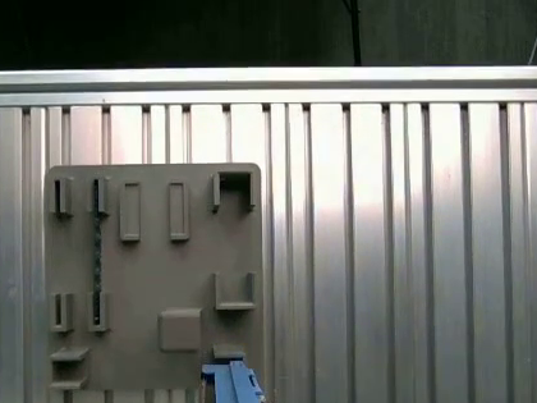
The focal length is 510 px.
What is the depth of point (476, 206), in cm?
50.0
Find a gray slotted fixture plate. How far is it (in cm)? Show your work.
Pixel: (179, 224)
Endpoints: (152, 166), (156, 386)
Size in pixels = √((156 - 152)² + (386 - 166)²) = 220 px
True size ≈ 21.1 cm
Depth = focal length × true size / size in pixels = 510 × 21.1 / 220 = 48.9 cm
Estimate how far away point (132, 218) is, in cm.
47.9
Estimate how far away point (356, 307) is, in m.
0.50
